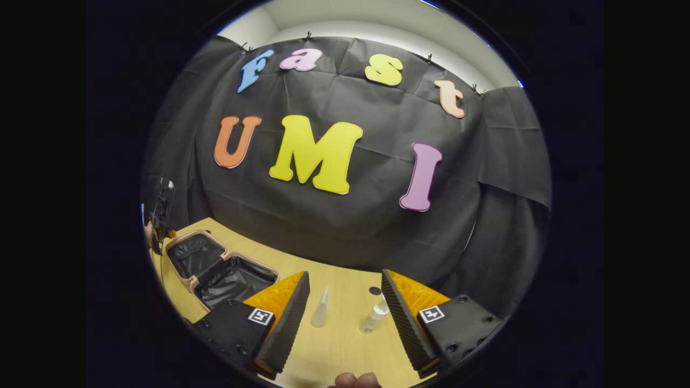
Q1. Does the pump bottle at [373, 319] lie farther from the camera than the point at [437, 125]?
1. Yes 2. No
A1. 2.

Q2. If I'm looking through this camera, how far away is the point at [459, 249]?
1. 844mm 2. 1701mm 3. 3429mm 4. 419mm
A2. 1.

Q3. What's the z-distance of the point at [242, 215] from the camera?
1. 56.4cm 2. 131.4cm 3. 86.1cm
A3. 3.

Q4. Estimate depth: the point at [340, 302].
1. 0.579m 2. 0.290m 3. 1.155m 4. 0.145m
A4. 1.

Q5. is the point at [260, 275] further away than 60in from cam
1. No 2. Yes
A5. 1.

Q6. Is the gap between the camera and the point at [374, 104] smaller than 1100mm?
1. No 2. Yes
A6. 2.

